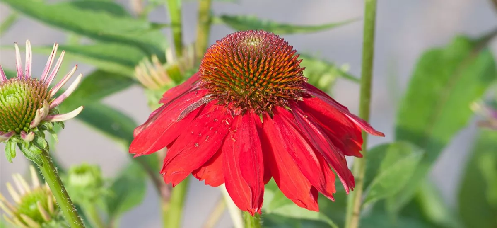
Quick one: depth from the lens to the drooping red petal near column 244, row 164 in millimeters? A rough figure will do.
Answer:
251 mm
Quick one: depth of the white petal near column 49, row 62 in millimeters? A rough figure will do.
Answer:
264 mm
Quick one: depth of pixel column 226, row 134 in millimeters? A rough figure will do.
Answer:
264 mm
